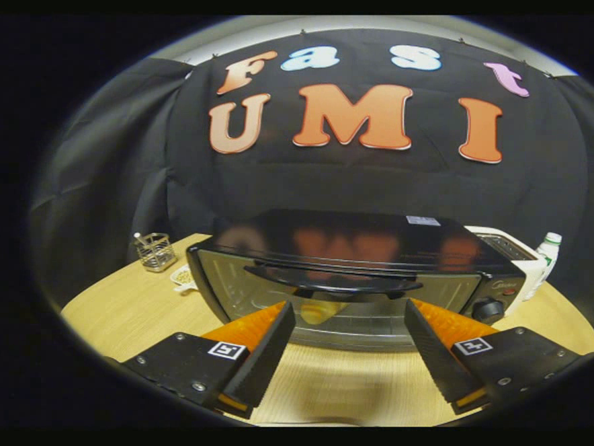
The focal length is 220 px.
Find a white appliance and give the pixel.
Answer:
[509, 248]

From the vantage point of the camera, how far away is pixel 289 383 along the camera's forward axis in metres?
0.20

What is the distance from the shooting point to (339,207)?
2.295 ft

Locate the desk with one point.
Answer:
[113,309]

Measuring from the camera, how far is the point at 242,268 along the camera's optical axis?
0.22 meters

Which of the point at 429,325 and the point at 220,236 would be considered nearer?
the point at 429,325

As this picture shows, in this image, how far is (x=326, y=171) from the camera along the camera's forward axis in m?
0.69

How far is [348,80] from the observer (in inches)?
22.49

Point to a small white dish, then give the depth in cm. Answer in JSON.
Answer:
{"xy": [183, 277], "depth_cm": 48.6}

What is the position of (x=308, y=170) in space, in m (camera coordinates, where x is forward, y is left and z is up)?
(0.707, -0.034, 0.200)

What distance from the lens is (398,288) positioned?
0.16m

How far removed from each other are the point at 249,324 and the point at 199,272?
0.15 meters

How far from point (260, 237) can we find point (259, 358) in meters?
0.19

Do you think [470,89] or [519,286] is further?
[470,89]

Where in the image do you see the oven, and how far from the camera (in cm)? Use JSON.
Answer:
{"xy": [355, 275], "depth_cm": 17.8}

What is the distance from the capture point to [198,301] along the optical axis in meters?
0.40

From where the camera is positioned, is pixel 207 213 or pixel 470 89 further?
pixel 207 213

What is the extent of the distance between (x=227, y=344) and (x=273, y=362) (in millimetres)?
29

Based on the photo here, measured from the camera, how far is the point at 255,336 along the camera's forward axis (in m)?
0.10

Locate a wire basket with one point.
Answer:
(155, 251)

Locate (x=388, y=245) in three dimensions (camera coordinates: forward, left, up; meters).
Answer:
(0.224, -0.100, -0.029)
